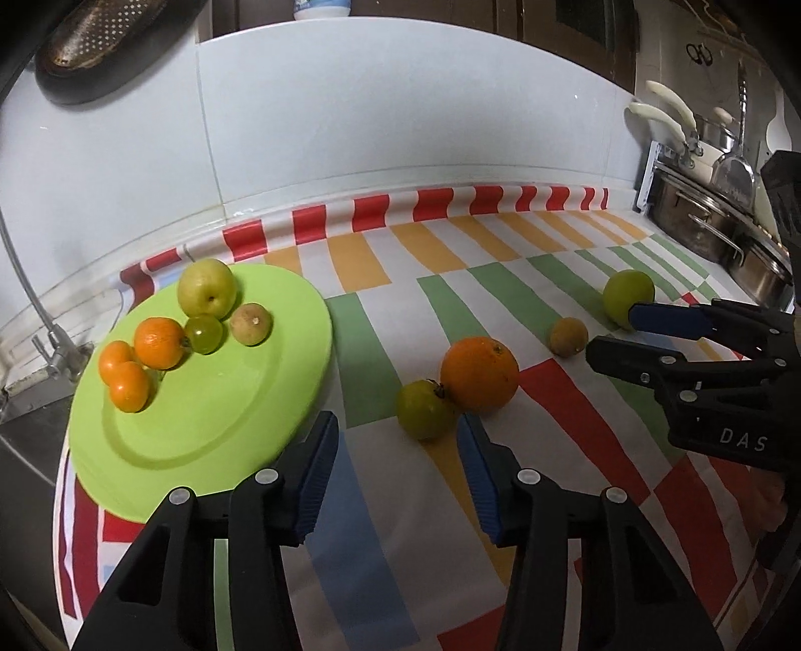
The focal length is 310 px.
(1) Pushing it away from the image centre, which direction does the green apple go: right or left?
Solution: right
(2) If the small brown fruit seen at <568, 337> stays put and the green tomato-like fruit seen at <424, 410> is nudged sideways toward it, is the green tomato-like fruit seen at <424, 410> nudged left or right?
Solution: right
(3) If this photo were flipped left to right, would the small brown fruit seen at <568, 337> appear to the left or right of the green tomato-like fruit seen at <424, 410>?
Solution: left
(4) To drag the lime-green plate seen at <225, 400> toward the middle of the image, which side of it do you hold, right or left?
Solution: right
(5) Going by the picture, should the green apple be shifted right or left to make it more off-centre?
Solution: right
